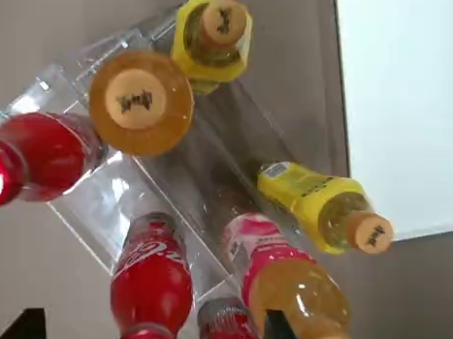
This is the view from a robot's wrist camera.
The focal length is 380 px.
Looking at the image, how far left or right of the fingertips is the cola bottle at column 150, row 285?
Answer:
0.007 metres left
Along the approach direction, how far must the gripper still advance to reach the cola bottle at column 150, row 285?
Answer:
about 0.051 metres
